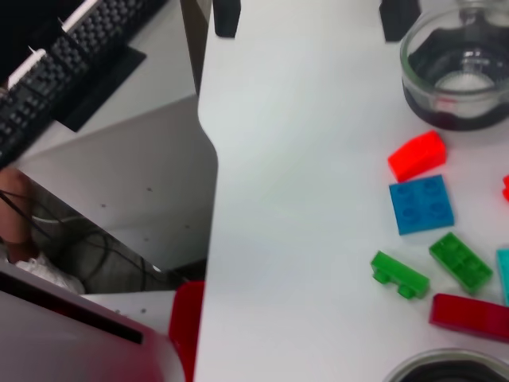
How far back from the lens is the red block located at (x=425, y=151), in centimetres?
29.4 centimetres.
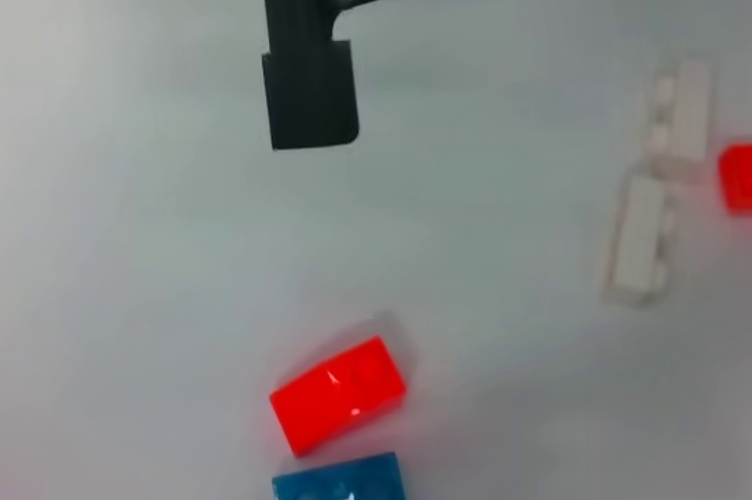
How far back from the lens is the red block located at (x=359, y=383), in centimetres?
21.5 centimetres.
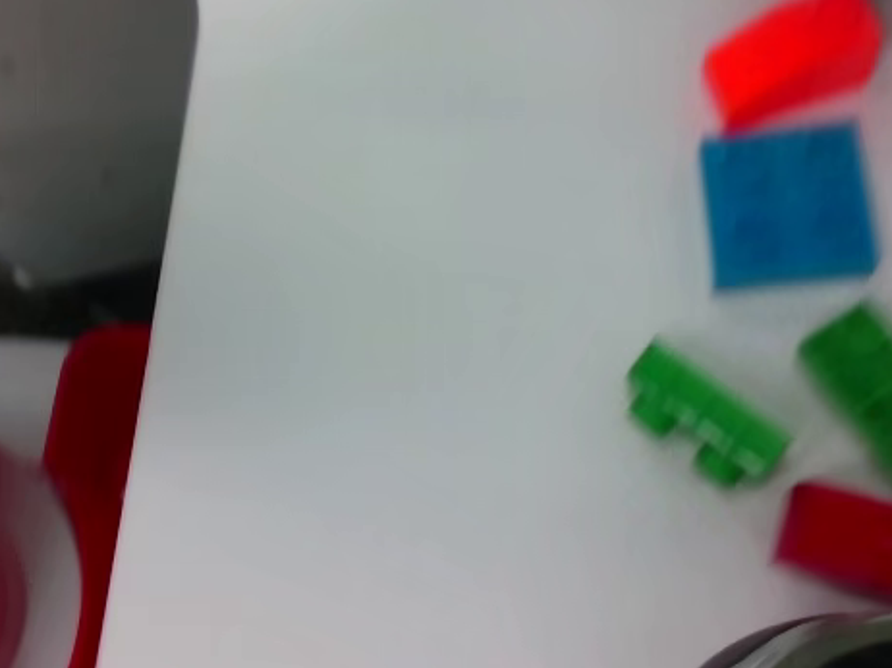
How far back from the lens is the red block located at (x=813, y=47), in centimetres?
24.0 centimetres.
